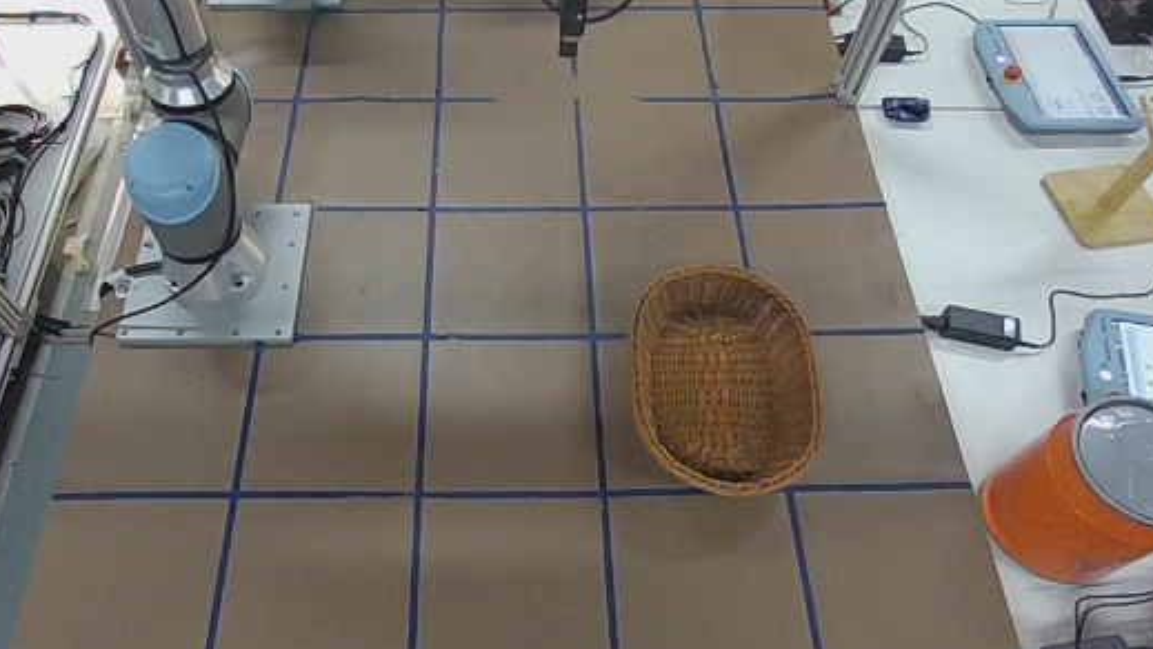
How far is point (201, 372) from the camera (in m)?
1.155
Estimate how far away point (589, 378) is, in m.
1.148
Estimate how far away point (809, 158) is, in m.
1.350
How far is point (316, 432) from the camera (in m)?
1.113
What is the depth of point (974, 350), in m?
1.257
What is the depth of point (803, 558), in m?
1.017
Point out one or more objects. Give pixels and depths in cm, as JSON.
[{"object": "orange bucket with lid", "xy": [1105, 487], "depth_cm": 91.9}, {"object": "woven wicker basket", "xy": [725, 358], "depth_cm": 114.1}, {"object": "small blue device", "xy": [900, 107], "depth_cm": 149.5}, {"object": "black power brick", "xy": [954, 321], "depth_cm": 126.6}, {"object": "wooden stand", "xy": [1105, 205], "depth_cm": 136.9}]
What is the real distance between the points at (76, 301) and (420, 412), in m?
1.512
